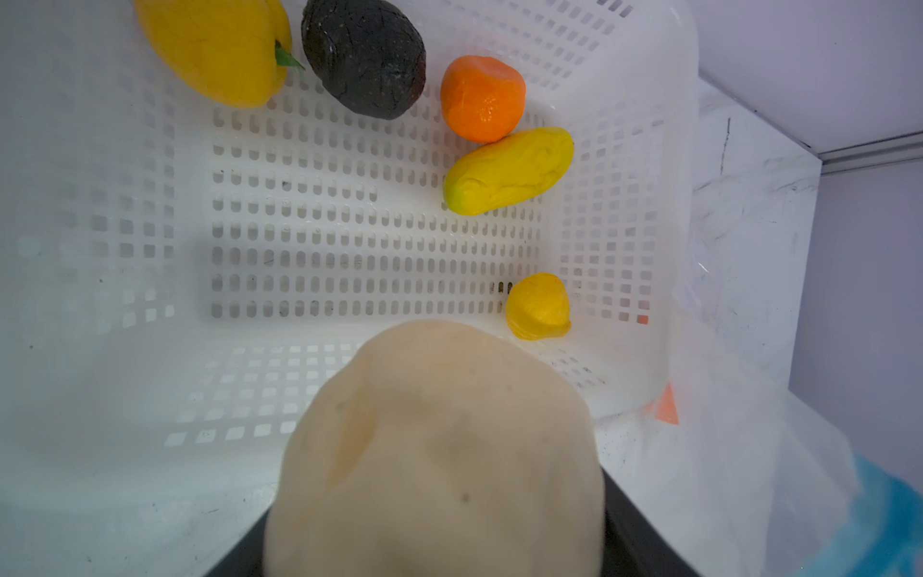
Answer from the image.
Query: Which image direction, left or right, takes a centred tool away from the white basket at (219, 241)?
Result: Right
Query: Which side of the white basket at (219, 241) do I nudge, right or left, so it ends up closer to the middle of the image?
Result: Left
